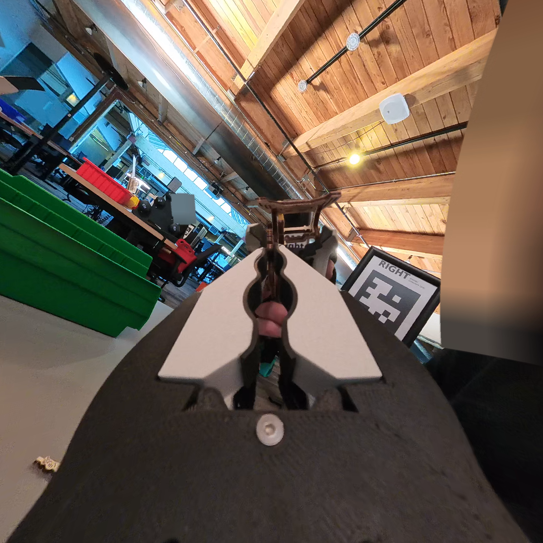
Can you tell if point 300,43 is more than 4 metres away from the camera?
no
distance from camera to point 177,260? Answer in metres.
about 2.346 metres
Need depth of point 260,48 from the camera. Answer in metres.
about 2.596 metres
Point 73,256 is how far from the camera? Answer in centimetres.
about 28.5 centimetres
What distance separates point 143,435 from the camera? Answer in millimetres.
about 48 millimetres
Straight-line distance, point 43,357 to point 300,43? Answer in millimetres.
about 3732 millimetres
